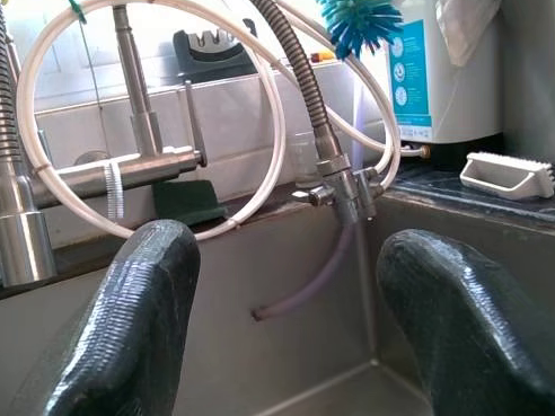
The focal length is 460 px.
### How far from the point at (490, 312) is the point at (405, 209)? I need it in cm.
About 36.8 cm, straight-line.

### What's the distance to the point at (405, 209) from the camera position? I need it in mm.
Looks like 424 mm.

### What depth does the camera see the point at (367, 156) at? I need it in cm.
I'd say 47.0 cm.

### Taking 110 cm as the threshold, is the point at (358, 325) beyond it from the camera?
No

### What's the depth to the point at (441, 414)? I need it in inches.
Maybe 3.2 in.

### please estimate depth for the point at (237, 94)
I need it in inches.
Depth: 18.9 in.

